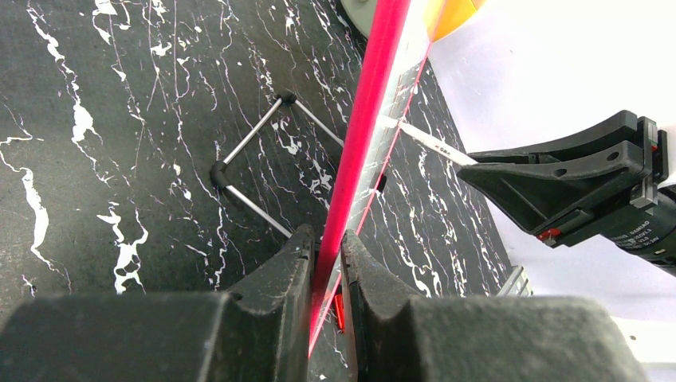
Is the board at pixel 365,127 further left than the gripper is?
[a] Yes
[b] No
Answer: b
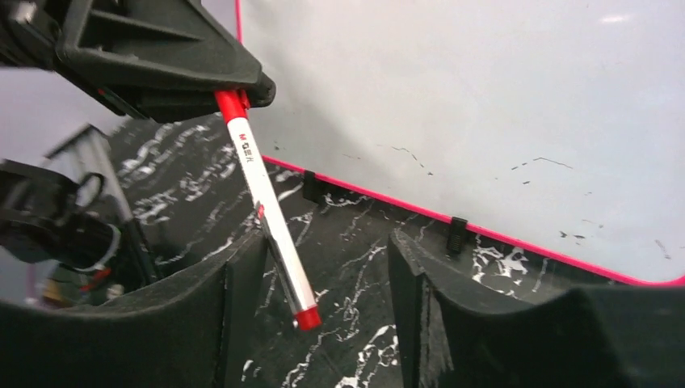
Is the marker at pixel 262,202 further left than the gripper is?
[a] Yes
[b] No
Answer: a
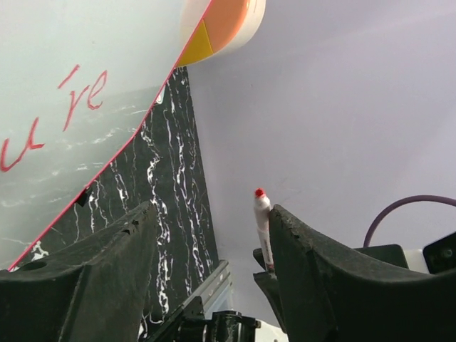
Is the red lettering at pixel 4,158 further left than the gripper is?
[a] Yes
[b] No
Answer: a
